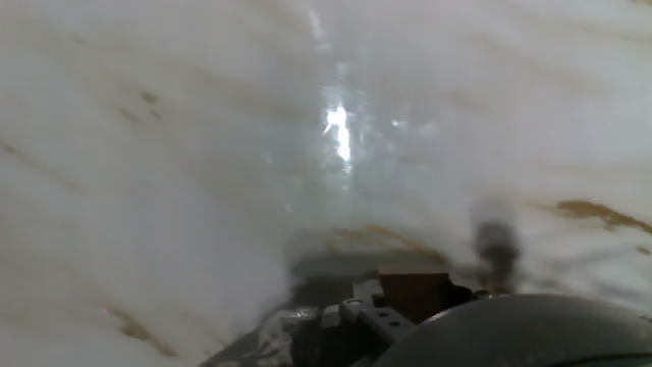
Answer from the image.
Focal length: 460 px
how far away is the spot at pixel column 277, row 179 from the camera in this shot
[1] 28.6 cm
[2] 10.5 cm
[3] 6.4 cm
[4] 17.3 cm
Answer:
[1]
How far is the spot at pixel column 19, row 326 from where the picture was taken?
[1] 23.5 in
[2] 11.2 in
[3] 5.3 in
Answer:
[2]
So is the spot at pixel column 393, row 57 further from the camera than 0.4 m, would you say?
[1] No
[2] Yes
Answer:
[1]
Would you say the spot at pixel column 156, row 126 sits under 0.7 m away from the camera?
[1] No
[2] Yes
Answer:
[2]
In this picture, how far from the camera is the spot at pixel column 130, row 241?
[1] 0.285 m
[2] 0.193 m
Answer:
[1]
